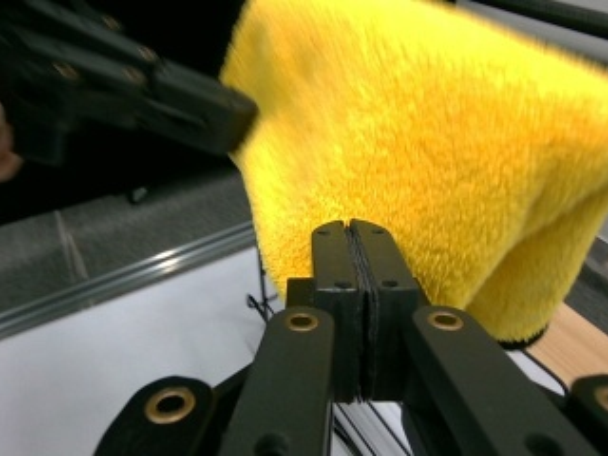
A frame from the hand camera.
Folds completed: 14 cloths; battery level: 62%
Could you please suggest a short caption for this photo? Robot grippers near a fuzzy cloth
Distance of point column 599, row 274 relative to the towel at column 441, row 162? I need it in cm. about 145.5 centimeters
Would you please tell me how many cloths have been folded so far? 14 cloths have been folded so far.
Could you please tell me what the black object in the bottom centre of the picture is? It is a robot gripper with its two fingers closed together.
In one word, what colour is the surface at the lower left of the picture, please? White
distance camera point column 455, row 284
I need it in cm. about 11.4 centimeters
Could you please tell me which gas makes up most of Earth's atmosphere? Nitrogen
